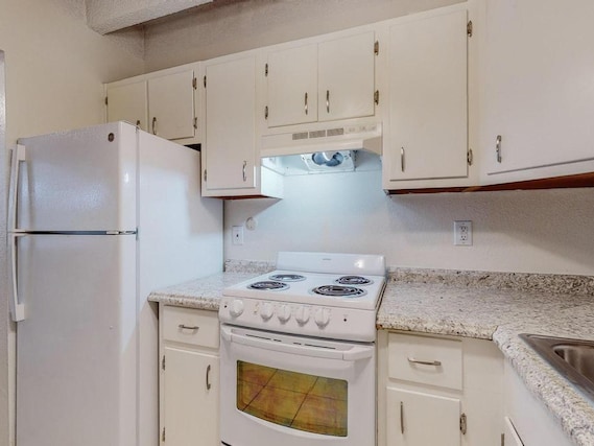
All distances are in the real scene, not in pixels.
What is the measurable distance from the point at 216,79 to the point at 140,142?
0.65 meters

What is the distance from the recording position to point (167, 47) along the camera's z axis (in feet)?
7.97

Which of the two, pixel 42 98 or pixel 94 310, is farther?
pixel 42 98

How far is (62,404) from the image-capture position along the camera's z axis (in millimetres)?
1515

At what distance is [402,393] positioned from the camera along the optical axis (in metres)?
1.15

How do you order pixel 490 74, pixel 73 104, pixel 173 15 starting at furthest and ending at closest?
pixel 173 15 > pixel 73 104 > pixel 490 74

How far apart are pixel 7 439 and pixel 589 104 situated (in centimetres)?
289

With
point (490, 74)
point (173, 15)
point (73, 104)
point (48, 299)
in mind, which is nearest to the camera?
point (490, 74)

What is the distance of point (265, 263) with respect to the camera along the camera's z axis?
2.08 metres

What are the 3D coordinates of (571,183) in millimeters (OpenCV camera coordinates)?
(1182, -170, 1340)

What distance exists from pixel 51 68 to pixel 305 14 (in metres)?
1.56

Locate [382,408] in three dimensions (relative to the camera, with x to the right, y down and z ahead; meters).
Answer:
(0.32, 0.70, 1.18)

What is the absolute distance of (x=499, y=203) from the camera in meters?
1.62

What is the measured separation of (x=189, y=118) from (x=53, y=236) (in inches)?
37.8

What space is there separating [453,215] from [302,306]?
102 centimetres

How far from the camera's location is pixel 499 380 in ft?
3.42

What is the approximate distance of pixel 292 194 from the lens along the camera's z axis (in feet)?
6.65

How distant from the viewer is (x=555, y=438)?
680 millimetres

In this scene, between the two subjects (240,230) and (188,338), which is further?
(240,230)

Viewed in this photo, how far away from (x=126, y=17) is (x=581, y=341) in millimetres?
2744

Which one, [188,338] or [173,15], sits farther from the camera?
[173,15]

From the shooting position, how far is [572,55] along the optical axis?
38.4 inches

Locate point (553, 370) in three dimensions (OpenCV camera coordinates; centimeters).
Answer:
(62, 35, 75)
